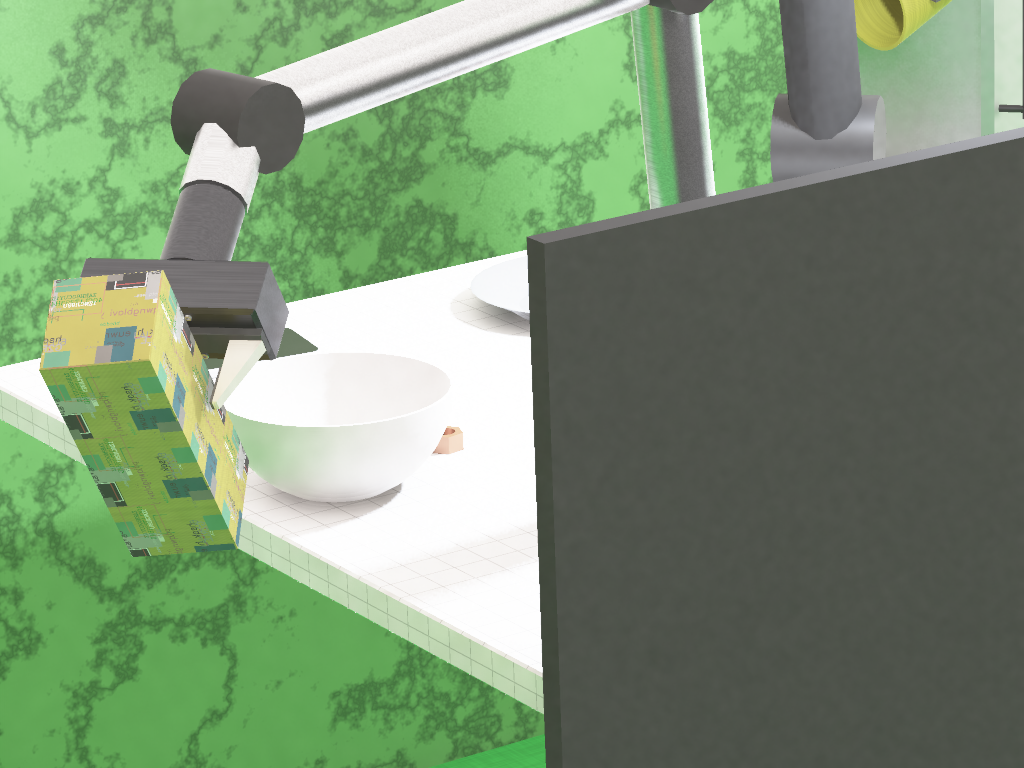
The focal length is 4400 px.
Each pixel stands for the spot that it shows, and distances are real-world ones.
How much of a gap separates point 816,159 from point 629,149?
69.1cm

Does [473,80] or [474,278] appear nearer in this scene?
[474,278]

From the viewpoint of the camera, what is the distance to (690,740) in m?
2.923

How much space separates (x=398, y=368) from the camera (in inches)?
130.00

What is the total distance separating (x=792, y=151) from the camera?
357.2cm

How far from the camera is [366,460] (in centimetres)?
316.7

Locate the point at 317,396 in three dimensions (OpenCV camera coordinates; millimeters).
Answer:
(-147, 9, 3314)

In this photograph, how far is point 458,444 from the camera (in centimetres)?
331.5

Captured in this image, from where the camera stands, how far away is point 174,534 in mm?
2846

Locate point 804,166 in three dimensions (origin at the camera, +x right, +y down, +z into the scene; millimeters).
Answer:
(238, -177, 3576)

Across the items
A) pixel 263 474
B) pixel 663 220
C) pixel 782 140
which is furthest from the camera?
pixel 782 140

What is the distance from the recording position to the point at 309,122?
9.674 ft

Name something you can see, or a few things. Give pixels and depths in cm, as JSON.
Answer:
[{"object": "box", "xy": [144, 413], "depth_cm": 274.2}]

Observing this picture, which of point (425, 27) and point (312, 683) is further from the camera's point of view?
point (312, 683)

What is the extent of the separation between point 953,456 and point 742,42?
135.7cm

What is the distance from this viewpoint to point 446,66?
2988 mm

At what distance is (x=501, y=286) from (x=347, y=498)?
0.508 meters

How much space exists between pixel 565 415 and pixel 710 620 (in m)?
0.199
